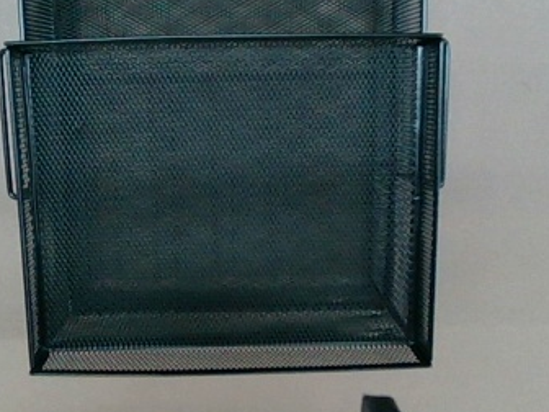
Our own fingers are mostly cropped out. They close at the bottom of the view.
Is the basket at (223, 141) further left than the gripper is? Answer: No.
Need the vertical delta between the gripper's pointing axis and the basket at (223, 141) in gripper coordinates. Report lengths in centimetres. Roughly is fine. Answer: 5 cm up.
Estimate how much forward motion is left before the fingertips come level with the basket at (223, 141). Report lengths in centimetres. Roughly is fine. Answer: 36 cm more.
